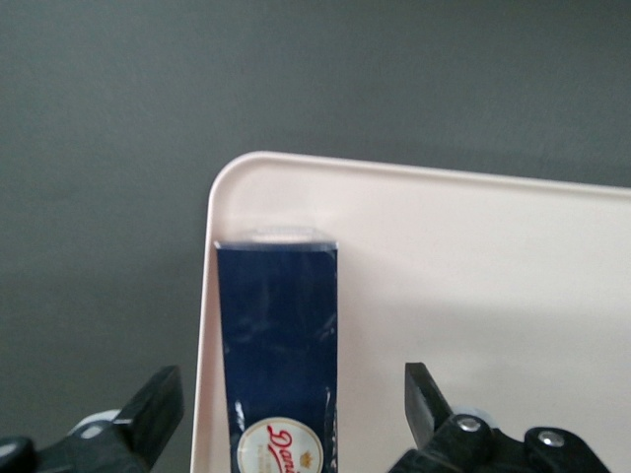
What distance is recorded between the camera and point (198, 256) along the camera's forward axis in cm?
24.7

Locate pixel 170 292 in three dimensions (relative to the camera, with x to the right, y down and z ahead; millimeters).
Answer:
(-96, 33, 248)

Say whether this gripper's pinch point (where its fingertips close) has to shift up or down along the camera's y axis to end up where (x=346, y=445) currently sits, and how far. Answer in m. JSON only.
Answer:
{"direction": "down", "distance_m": 0.088}

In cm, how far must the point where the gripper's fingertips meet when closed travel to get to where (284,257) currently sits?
5.7

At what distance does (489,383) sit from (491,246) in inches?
3.78

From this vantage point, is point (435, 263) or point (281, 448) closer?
point (281, 448)

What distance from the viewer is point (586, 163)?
25.6 cm

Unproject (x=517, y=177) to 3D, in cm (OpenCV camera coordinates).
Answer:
(13.3, -4.3, 25.5)

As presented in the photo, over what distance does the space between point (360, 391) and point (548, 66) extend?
25.0 centimetres

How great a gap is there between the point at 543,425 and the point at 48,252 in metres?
0.354

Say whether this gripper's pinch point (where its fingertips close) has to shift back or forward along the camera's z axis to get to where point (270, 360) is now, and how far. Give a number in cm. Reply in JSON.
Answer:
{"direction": "forward", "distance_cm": 3.9}

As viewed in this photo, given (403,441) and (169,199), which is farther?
(403,441)

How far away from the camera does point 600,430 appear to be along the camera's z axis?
27.1cm

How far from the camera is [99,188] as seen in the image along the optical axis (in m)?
0.241

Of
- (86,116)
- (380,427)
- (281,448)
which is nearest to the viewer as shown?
(281,448)

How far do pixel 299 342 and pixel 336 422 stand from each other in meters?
0.072

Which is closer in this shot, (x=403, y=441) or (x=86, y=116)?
(x=86, y=116)

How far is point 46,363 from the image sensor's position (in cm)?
24.8

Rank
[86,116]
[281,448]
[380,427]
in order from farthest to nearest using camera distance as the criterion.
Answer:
[380,427], [86,116], [281,448]

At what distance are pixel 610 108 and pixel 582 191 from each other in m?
0.057

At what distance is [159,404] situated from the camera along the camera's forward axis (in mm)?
129

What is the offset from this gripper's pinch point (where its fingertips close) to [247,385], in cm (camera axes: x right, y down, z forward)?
(-2.5, 2.4, 3.9)

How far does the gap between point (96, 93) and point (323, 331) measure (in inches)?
7.94

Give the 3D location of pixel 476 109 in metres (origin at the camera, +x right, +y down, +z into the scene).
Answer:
(0.104, -0.087, 0.250)

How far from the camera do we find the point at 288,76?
24.1cm

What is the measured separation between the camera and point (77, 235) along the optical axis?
0.796ft

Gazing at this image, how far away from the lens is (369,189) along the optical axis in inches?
9.80
